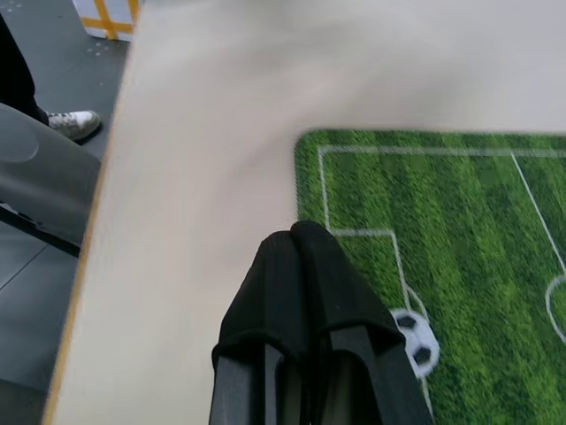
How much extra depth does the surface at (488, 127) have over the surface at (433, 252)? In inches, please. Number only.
1.6

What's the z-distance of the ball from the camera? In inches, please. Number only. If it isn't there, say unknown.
5.5

